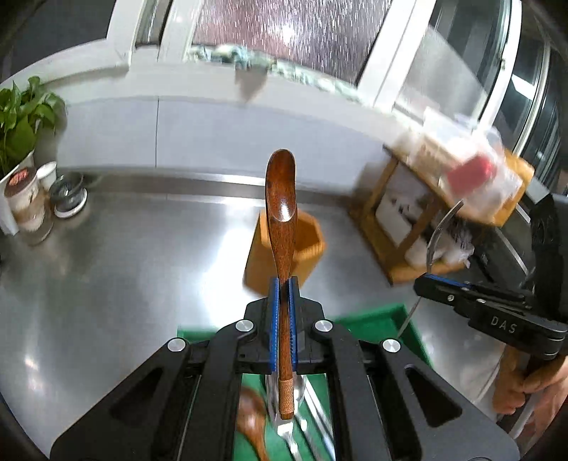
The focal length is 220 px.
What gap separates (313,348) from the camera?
69 mm

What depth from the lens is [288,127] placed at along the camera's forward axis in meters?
0.366

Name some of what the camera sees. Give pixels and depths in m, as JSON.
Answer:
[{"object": "steel counter", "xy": [124, 248], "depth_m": 0.266}, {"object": "wooden spoon", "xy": [280, 199], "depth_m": 0.113}]

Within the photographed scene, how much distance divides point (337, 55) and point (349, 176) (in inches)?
10.88

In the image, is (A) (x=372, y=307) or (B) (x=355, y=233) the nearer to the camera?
(A) (x=372, y=307)

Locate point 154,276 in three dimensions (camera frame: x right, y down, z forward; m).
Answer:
(-0.178, 0.065, 0.257)

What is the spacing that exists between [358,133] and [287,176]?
1.211ft

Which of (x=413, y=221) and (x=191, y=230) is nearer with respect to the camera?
(x=191, y=230)

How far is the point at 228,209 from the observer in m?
0.402

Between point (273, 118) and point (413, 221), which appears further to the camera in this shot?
point (413, 221)

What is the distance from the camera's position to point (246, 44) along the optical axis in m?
0.271

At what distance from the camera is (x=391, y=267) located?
40.4 cm

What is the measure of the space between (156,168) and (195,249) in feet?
0.601

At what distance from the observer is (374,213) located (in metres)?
0.549

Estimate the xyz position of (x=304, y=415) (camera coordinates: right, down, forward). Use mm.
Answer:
(22, 205, 173)

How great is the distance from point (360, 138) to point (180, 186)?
37.6 centimetres

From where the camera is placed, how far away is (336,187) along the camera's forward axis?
493mm

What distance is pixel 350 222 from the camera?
0.496 m
